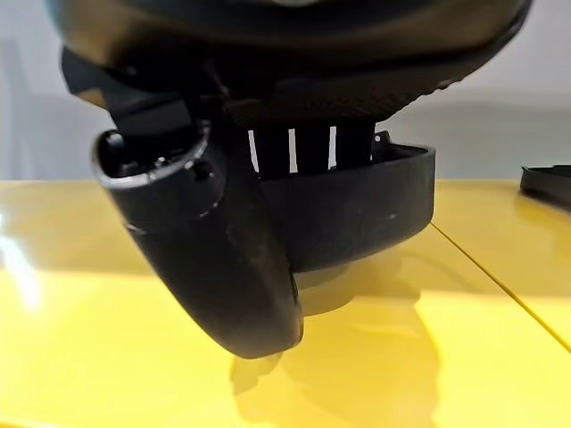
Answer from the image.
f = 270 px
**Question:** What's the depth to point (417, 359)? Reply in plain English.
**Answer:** 0.127 m, roughly.

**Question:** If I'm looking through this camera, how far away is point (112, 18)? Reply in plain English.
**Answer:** Point (112, 18) sits about 0.040 m away.

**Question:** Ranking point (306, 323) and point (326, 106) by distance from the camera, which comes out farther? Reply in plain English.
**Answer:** Point (306, 323) is further away.

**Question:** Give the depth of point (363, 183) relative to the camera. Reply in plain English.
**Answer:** The camera is 0.084 m from point (363, 183).

